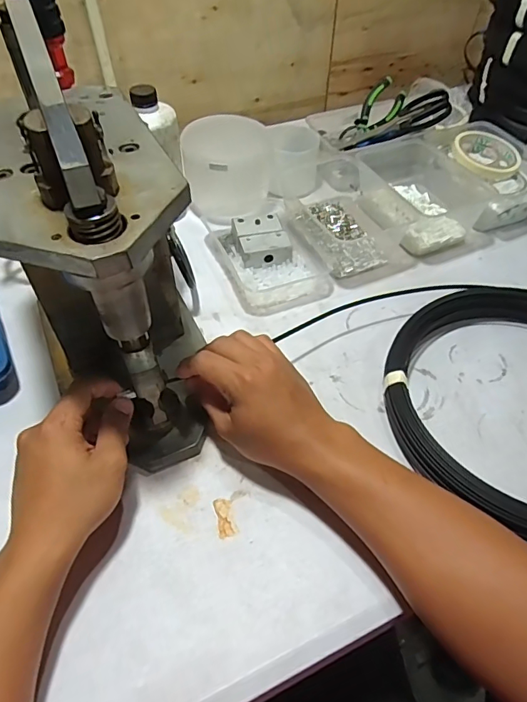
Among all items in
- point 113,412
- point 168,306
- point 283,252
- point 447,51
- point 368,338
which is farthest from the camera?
point 447,51

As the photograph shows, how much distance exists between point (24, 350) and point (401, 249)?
0.474m

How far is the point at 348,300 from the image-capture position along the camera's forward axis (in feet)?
1.847

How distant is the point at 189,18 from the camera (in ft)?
2.525

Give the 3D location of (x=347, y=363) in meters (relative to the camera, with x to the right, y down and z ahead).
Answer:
(0.091, 0.013, 0.497)

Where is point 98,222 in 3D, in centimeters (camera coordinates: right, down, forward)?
(-9.5, -7.4, 26.7)

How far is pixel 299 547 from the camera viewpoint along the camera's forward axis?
369mm

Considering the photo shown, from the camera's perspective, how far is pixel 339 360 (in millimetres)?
500

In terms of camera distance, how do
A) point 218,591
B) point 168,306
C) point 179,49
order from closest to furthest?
point 218,591
point 168,306
point 179,49

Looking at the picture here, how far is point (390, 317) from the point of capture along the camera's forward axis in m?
0.554

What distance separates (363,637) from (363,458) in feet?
0.413

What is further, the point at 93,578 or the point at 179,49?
the point at 179,49

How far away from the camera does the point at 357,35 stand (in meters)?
0.912

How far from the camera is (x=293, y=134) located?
0.651m

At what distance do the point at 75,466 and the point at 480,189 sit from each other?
0.572 metres

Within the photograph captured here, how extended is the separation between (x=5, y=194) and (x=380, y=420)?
36.1cm

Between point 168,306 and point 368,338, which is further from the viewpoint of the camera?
point 368,338

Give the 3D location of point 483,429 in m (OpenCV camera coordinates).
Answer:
(0.210, 0.075, 0.441)

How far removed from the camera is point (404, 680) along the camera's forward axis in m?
0.477

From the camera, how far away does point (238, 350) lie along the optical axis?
38.3cm

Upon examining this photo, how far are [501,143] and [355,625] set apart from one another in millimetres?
644

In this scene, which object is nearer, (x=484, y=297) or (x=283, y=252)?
(x=484, y=297)

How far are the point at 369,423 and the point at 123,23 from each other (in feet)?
2.419
